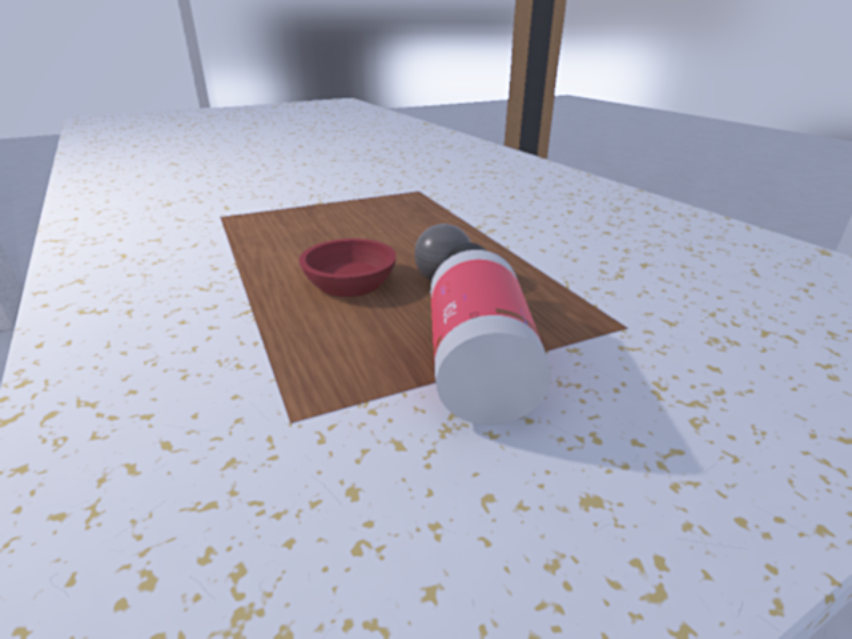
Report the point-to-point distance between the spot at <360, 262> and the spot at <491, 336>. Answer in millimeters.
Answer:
199
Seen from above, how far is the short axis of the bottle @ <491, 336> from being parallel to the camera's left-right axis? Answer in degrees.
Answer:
1
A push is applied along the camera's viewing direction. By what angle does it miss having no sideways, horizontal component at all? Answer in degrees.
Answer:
59
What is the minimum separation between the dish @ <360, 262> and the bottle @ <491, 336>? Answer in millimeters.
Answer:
39
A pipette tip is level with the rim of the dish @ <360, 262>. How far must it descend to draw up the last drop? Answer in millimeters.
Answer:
16
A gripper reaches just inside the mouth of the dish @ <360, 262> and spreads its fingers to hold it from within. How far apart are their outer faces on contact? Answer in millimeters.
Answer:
60
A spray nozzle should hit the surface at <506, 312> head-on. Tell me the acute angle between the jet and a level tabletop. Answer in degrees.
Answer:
74
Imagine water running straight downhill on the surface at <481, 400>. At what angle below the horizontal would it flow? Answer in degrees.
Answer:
90
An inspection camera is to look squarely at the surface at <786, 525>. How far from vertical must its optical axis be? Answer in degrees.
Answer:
0
